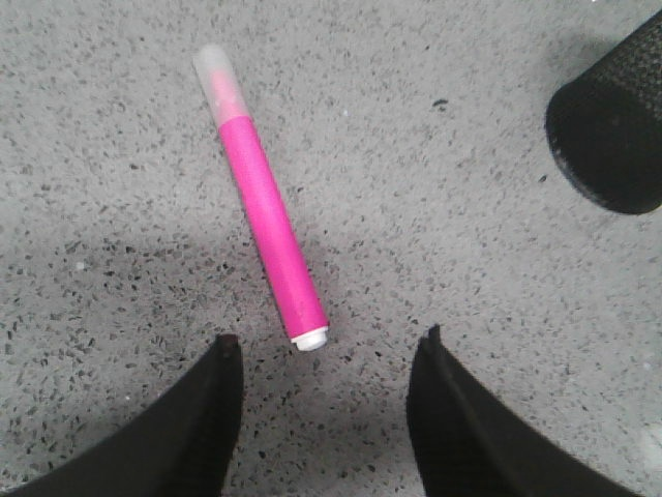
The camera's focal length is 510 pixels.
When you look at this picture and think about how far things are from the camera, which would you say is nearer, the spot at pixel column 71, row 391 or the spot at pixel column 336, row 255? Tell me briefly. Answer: Closer: the spot at pixel column 71, row 391
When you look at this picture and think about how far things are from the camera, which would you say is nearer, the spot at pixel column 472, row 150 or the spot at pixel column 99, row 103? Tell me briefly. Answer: Closer: the spot at pixel column 99, row 103
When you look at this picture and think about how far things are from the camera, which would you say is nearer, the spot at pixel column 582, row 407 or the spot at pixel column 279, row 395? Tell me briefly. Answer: Closer: the spot at pixel column 279, row 395
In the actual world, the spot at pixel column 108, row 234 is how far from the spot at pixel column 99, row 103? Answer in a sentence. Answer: I'd say 0.057 meters.
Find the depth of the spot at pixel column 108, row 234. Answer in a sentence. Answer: It's 0.197 meters away.
